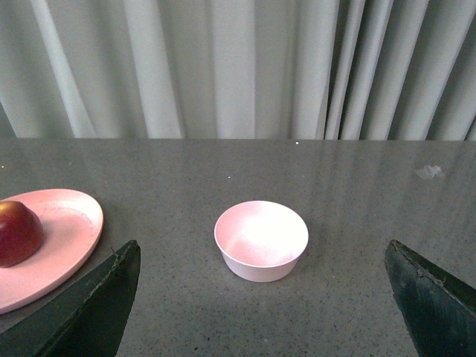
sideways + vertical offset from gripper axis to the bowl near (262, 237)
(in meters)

The in-plane displacement from the gripper axis to the bowl near (262, 237) amounts to 0.026 m to the right and 0.220 m down.

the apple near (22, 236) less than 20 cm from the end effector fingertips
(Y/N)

N

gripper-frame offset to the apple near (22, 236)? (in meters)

Go 0.290 m to the left, 0.183 m down and 0.219 m forward.

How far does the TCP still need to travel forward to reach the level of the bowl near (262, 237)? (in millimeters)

About 262 mm along the axis.

